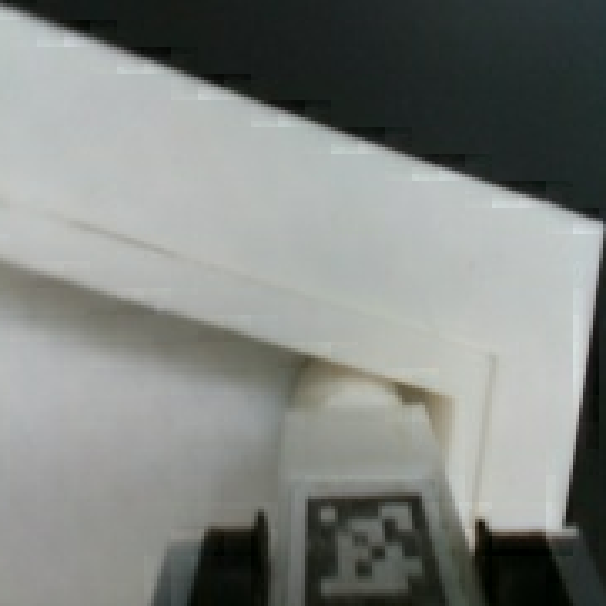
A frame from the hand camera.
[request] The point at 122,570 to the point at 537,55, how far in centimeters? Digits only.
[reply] 13.6
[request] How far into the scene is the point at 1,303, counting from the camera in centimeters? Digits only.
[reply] 14.1
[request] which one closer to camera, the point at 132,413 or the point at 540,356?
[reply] point at 540,356
